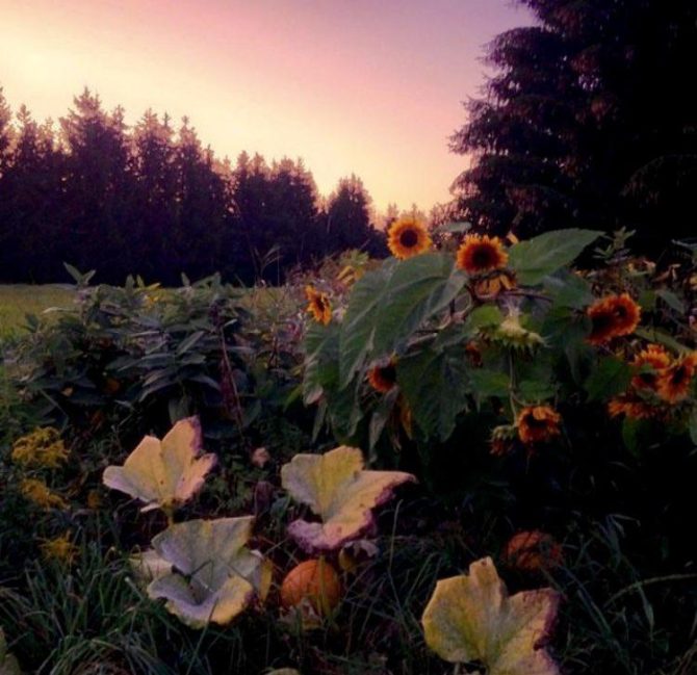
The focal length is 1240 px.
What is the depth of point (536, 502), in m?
3.611
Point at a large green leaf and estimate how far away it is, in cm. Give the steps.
Location: (394, 307)
Endpoints: (340, 355), (452, 258)
Size in pixels = √((452 - 340)² + (355 - 258)²) = 148 px
Physical size ≈ 36.1 cm
Depth = focal length · physical size / size in pixels = 1240 · 36.1 / 148 = 302.5 cm
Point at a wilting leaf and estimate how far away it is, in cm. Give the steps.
Location: (490, 623)
Endpoints: (429, 601), (558, 669)
Size in pixels = √((558 - 429)² + (669 - 601)²) = 146 px
Physical size ≈ 32.0 cm
Depth = focal length · physical size / size in pixels = 1240 · 32.0 / 146 = 271.8 cm
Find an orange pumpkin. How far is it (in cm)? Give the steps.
Location: (312, 587)
Endpoints: (281, 588), (340, 586)
Size in pixels = √((340 - 281)² + (588 - 586)²) = 59 px
Physical size ≈ 14.5 cm
Depth = focal length · physical size / size in pixels = 1240 · 14.5 / 59 = 304.7 cm
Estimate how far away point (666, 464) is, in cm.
338.0
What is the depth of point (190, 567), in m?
2.982
